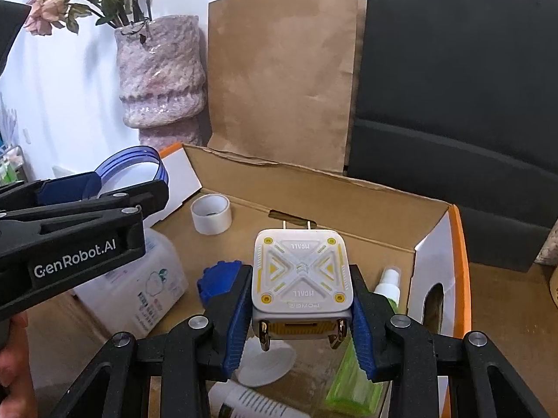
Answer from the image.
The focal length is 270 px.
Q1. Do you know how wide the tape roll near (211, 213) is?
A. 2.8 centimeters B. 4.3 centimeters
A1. B

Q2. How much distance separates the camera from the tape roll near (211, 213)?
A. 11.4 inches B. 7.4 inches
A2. A

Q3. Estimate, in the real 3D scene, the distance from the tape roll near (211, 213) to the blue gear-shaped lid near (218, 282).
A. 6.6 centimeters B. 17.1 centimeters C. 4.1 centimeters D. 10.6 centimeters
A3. D

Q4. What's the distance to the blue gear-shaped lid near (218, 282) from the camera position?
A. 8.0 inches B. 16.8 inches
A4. A

